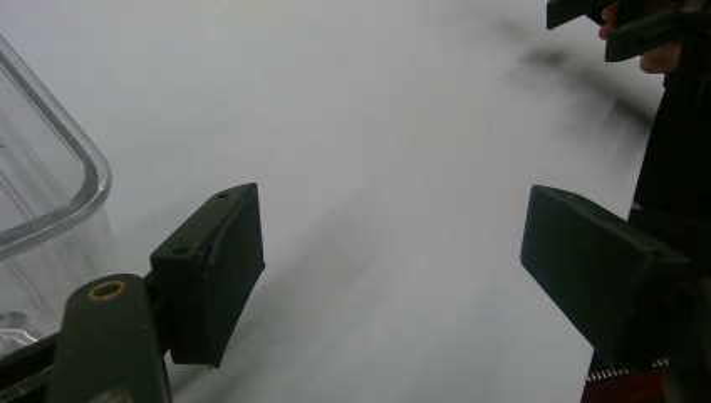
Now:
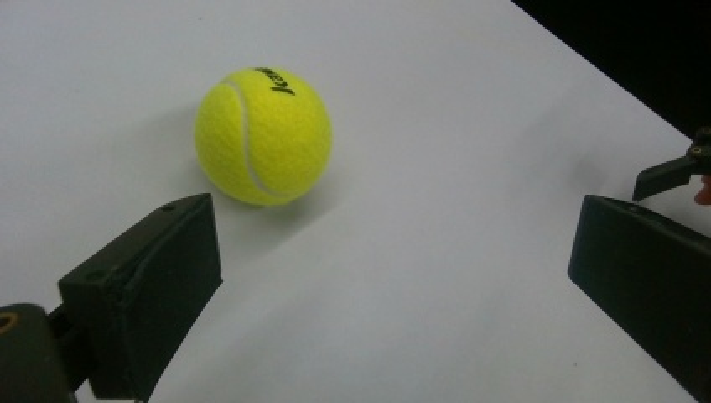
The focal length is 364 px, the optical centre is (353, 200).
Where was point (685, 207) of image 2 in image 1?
[598, 67]
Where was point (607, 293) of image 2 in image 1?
on the gripper
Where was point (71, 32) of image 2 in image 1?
out of view
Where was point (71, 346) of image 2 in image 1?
on the gripper
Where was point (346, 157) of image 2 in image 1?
out of view
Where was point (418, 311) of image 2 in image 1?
[354, 61]
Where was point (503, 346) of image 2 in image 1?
[428, 97]
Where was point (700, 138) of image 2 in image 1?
out of view
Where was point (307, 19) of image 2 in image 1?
out of view
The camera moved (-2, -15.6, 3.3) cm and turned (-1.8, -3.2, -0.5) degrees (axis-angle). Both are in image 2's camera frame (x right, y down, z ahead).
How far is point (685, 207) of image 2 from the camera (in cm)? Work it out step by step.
Match in image 1: (598, 67)
Lens distortion: small
With the camera's turn undone = (598, 67) rotated by (1.8, 3.2, 0.5) degrees = (633, 50)
Shift in y = 50 − 207 = -157 px
Pixels from centre = 50 − 200 = -150 px
Depth = (focal length × move down − pixels from centre × move ahead) ÷ shift = (364 × (-15.6) − (-150) × 3.3) ÷ (-157) = (-5678.4 − (-495)) ÷ (-157) = -5183.4 ÷ (-157) = 33.0 cm
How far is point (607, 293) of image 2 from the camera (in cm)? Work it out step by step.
Match in image 1: it moves with the camera, so can't triangulate
Depth by eye ≈ 8.0 cm
